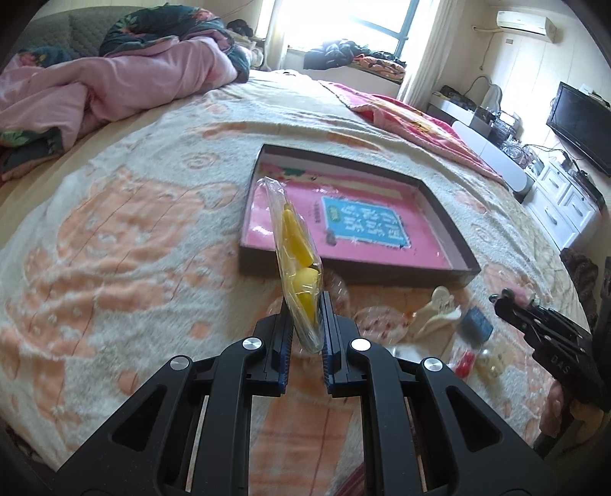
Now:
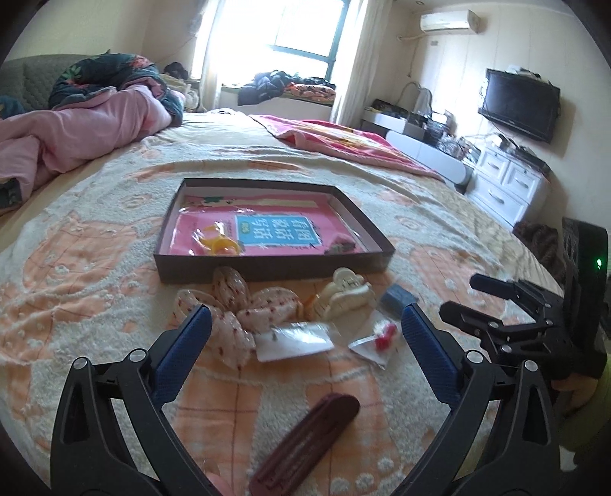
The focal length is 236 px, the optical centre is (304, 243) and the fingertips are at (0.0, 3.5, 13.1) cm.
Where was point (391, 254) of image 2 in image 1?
[476, 273]
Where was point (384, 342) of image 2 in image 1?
[463, 371]
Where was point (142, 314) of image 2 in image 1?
[216, 315]
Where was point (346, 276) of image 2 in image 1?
[442, 296]
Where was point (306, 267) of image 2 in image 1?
[400, 275]
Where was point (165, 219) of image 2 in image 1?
[246, 191]
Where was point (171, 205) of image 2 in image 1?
[252, 175]
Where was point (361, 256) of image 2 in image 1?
[454, 273]
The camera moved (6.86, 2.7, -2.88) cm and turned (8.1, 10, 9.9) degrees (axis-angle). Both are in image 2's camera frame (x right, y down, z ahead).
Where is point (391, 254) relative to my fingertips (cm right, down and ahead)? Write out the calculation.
Match in image 1: (476, 273)
Lens distortion: too large to triangulate
Depth by eye ≈ 30.7 cm
Right of the camera ≈ 11.9 cm
Down from the camera ≈ 1.6 cm
From the fingertips = (right, down, depth) - fingertips = (11.9, 1.6, 30.7) - (0.0, 3.5, 13.1) = (11.9, -1.9, 17.6) cm
Between the fingers? no
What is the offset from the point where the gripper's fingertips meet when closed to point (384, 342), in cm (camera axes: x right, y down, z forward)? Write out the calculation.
Match in image 1: (463, 371)
Lens distortion: too large to triangulate
Depth by eye ≈ 19.7 cm
Right of the camera ≈ 7.4 cm
Down from the camera ≈ 9.3 cm
From the fingertips = (right, down, depth) - fingertips = (7.4, 9.3, 19.7) - (0.0, 3.5, 13.1) = (7.4, 5.8, 6.6) cm
Between the fingers? no
